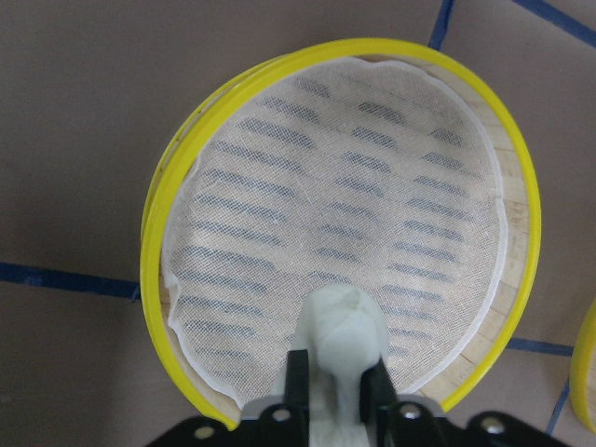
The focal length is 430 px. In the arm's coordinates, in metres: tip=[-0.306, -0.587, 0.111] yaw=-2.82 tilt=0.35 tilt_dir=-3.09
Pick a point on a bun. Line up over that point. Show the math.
Bun: at (340, 326)
Where the gripper would land: (334, 380)
Gap right in the picture ≈ 0.004 m
Gap up in the picture ≈ 0.020 m
Picture right, in the arm's axes = (cos(yaw), sin(yaw)) = (cos(-2.82), sin(-2.82)) = (-0.949, -0.316)
Picture up, in the arm's axes = (-sin(yaw), cos(yaw)) = (0.316, -0.949)
Move = gap right × picture right + gap up × picture up = 0.004 × (-0.949, -0.316) + 0.020 × (0.316, -0.949) = (0.003, -0.020) m
Goal = tip + move = (-0.306, -0.587) + (0.003, -0.020) = (-0.303, -0.607) m
Length of the move = √(0.003² + (-0.020)²) = 0.02022 m
Lined up to begin with (within 0.02 m)? 0.02022 ≥ 0.02, so no
